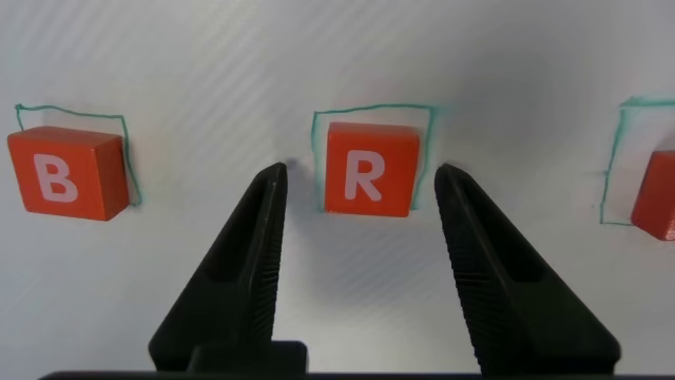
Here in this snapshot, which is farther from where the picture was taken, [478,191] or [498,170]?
[498,170]

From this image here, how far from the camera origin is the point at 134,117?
0.12 meters

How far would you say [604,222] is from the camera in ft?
0.44

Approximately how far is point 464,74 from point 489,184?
4.3 centimetres

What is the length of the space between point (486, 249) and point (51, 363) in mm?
218

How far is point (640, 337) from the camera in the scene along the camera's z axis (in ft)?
0.51

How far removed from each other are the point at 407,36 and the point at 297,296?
0.372ft

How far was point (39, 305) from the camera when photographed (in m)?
0.16

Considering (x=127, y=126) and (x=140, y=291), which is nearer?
(x=127, y=126)

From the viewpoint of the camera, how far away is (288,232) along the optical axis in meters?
0.14

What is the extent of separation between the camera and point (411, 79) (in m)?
0.12

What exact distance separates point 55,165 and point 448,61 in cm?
13.8

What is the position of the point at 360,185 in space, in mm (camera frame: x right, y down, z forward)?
(10, -1, 115)

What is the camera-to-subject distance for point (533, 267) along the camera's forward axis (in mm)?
82

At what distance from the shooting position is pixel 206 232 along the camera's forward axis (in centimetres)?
14.1

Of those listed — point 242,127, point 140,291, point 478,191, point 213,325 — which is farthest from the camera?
point 140,291

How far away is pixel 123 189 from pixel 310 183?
0.239 feet

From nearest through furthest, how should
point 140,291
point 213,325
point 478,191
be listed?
point 213,325 < point 478,191 < point 140,291

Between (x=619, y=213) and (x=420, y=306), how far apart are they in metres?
0.09

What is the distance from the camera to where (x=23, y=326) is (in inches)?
6.50

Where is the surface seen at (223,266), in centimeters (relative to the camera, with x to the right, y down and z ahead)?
(-2.6, 1.9, 8.2)

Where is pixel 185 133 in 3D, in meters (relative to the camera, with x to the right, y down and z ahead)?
(-0.054, -0.020, 0.125)
